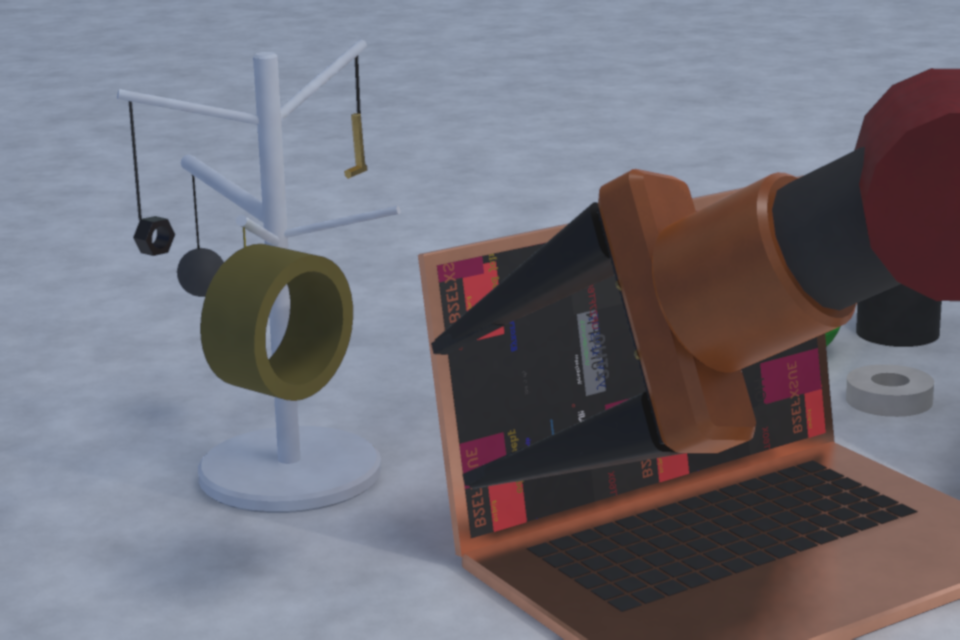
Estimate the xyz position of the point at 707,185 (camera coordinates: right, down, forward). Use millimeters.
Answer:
(272, -161, 2228)

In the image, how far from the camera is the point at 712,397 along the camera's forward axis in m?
0.82

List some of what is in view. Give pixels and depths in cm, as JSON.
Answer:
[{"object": "nut", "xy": [146, 235], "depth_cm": 134.1}, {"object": "hex key", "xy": [358, 148], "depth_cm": 143.9}]

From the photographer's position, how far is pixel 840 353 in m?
1.68

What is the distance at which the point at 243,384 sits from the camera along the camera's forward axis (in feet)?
4.00

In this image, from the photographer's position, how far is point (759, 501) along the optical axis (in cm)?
135.6

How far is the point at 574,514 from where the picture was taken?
52.58 inches

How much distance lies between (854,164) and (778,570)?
54.4cm

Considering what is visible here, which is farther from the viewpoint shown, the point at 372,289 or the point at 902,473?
the point at 372,289

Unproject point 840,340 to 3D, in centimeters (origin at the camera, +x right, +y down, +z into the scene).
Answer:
(33.1, 1.9, 171.1)

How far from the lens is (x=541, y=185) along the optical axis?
88.36 inches

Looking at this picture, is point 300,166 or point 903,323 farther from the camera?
point 300,166

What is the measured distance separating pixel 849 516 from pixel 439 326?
328 mm

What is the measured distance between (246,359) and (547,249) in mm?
361

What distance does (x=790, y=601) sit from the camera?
47.74 inches

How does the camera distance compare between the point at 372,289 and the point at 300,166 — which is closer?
the point at 372,289

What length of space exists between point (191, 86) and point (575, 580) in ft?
5.71

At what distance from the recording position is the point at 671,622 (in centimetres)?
118.9
